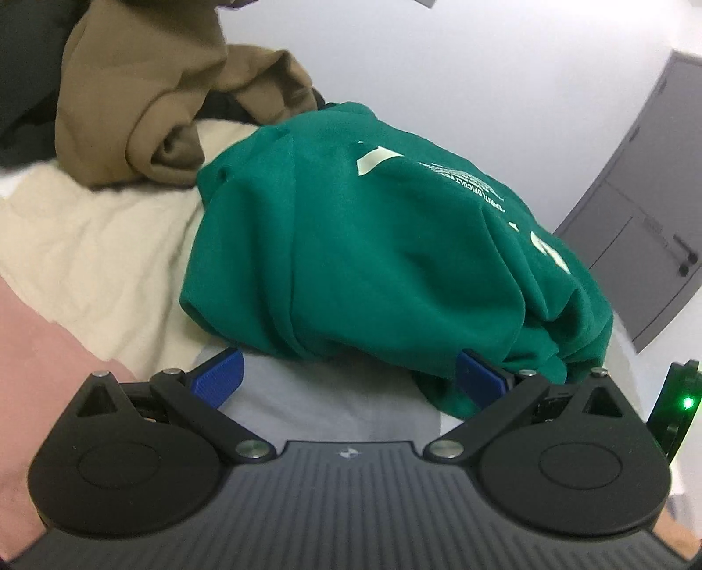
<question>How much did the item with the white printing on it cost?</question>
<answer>Can't tell from the photo.</answer>
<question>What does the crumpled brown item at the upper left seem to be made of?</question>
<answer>Soft fabric.</answer>
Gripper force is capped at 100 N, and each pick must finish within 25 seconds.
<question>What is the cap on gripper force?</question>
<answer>The gripper force is capped at 100 N.</answer>
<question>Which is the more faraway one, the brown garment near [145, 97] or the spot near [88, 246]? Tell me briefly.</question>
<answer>The farther one is the brown garment.</answer>
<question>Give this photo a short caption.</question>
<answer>Gripper facing a crumpled green garment</answer>
